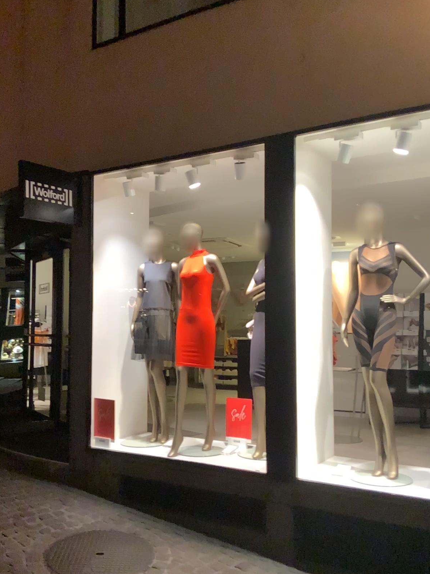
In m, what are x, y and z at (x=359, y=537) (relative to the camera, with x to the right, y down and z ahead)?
(0.91, 1.58, 3.63)

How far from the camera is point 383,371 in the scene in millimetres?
3975

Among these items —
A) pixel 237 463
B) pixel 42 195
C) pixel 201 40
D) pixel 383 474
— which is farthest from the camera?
pixel 42 195

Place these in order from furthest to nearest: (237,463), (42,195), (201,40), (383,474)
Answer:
(42,195) > (201,40) > (237,463) > (383,474)

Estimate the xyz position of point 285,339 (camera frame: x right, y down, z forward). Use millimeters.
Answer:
(509, 372, 4127)

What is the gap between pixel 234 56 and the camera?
170 inches

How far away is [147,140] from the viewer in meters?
4.74

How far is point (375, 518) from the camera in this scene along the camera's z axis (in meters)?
3.58

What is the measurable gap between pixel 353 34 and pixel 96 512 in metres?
3.87

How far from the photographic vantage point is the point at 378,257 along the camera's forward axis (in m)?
4.03

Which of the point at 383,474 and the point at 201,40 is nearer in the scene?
the point at 383,474

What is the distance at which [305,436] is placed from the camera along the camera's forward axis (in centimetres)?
408

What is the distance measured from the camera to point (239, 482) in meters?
4.11

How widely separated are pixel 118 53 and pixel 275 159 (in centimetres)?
176

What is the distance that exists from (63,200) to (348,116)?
246cm

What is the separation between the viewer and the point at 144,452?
456 centimetres

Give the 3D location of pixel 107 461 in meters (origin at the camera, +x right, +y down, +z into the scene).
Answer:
(-0.90, 1.44, 4.76)

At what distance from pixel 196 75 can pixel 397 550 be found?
363cm

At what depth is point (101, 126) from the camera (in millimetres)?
4966

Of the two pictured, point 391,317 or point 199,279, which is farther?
point 199,279

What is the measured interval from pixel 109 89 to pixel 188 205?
119 centimetres

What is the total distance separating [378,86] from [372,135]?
0.34m

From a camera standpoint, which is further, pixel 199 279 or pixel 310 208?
pixel 199 279
